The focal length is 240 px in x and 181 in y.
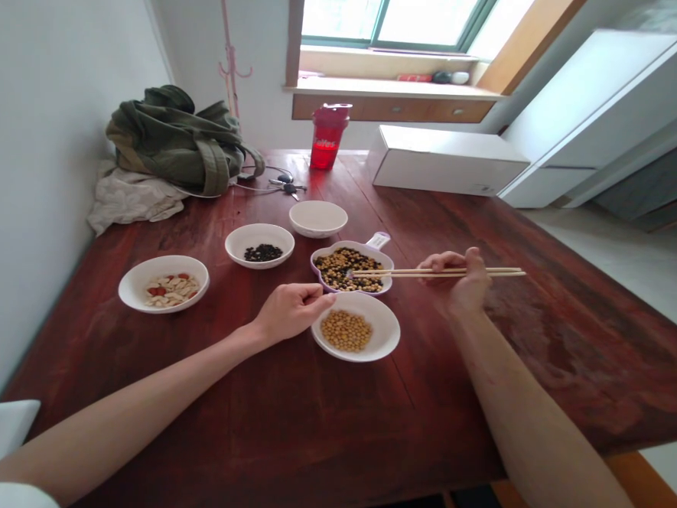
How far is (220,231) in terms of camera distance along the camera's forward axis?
1.545 feet

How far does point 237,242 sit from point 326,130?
48.3 cm

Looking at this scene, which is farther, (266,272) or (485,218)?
(485,218)

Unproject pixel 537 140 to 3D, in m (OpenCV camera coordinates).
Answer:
(1.287, -1.004, 1.895)

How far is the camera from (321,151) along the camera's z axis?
0.683m

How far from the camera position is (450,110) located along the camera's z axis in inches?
73.95

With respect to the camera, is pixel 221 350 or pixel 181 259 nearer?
pixel 221 350

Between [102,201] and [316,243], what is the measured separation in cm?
45.3

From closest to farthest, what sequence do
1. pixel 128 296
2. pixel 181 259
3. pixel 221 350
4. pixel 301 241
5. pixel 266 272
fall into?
1. pixel 221 350
2. pixel 128 296
3. pixel 181 259
4. pixel 266 272
5. pixel 301 241

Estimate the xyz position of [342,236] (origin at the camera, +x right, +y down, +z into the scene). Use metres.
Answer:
(0.003, -0.050, 0.534)

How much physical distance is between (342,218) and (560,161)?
219.1 cm

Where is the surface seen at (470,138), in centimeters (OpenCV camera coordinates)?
(36.1, -43.5, 77.1)

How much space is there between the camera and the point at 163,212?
45.5cm

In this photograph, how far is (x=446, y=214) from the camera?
67.5 cm

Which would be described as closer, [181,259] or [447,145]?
[181,259]

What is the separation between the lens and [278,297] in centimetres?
32.2

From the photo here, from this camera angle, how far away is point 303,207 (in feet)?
1.602

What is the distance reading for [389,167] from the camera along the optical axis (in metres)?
0.651

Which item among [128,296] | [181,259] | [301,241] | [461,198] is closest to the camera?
[128,296]

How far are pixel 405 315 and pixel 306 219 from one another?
28.5cm

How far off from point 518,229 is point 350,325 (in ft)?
1.851

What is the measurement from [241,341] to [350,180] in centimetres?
62.8

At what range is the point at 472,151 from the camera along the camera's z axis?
69.0 centimetres
